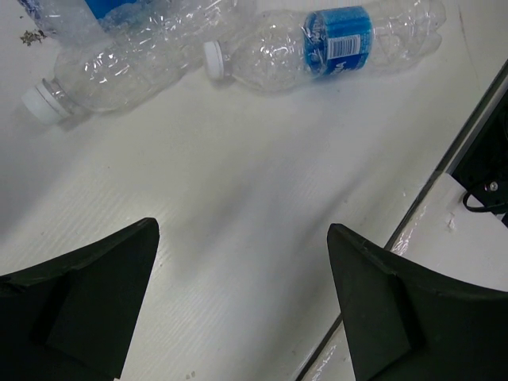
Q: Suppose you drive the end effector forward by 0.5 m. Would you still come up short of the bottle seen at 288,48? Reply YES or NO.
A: NO.
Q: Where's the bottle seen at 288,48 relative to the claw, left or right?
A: Looks like right.
